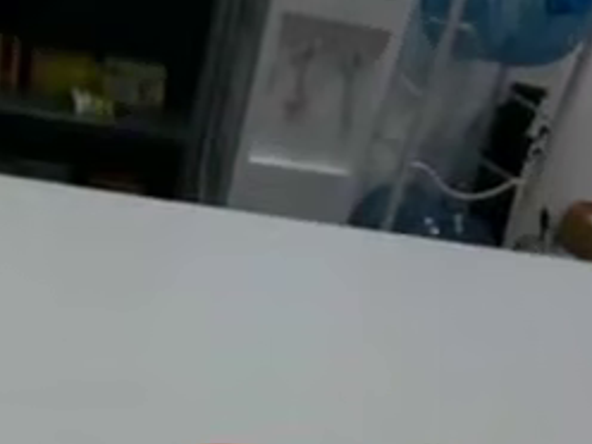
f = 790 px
Estimate the distance between the camera and the spot at pixel column 168, row 142.
Approximately 1.72 m.
Could you figure out which of the spot at pixel column 309, row 235 and the spot at pixel column 46, row 127 is farther away?
It's the spot at pixel column 46, row 127.
How far back from the lens is the spot at pixel column 337, row 103?
It's roughly 1.73 m from the lens.
As seen in the photo, which lies farther from the camera: the spot at pixel column 433, row 113 or the spot at pixel column 32, row 366?
My answer is the spot at pixel column 433, row 113.
Give the 3D distance separating the spot at pixel column 309, row 235 and the spot at pixel column 46, row 127.
Just about 1.18 m.
The spot at pixel column 555, row 230 is how far from the camera?
2.45 m, roughly.
